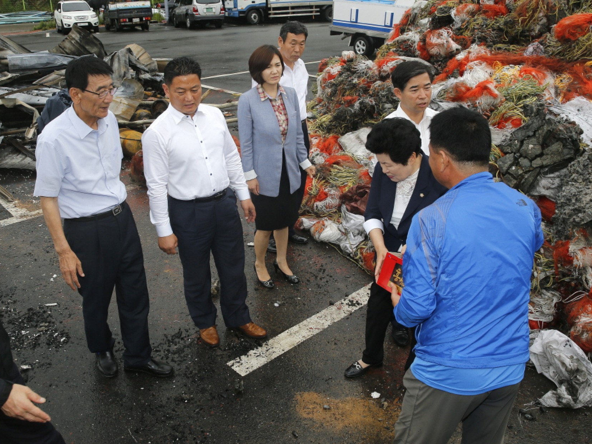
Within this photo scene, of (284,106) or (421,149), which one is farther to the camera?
(284,106)

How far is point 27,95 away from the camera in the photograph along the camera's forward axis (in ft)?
27.3

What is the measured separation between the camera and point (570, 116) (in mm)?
4705

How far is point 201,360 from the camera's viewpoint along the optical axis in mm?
3688

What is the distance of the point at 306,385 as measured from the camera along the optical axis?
11.3 feet

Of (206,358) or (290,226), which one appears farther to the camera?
(290,226)

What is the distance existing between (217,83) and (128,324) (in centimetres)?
1058

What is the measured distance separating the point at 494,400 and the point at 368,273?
9.01 feet

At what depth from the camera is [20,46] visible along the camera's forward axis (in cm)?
1122

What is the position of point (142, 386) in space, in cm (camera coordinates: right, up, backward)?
(-108, -116, -345)

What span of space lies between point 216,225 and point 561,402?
260 centimetres

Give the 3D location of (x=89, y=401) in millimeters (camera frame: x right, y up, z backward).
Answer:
(-1399, -1215, -3331)

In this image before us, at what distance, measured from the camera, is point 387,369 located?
358cm

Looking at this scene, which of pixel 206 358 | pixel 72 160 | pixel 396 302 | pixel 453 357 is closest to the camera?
pixel 453 357

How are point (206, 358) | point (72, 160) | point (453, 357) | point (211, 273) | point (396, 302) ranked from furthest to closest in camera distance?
point (211, 273), point (206, 358), point (72, 160), point (396, 302), point (453, 357)

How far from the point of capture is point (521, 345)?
2025 millimetres

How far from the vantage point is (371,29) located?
46.0 feet

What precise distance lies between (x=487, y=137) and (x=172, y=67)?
2049 millimetres

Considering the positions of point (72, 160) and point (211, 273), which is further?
point (211, 273)

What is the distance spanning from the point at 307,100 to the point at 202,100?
2377mm

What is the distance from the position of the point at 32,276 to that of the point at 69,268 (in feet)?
7.12

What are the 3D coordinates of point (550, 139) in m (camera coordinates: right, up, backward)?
(2.40, 0.78, -4.54)

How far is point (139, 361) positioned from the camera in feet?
11.5
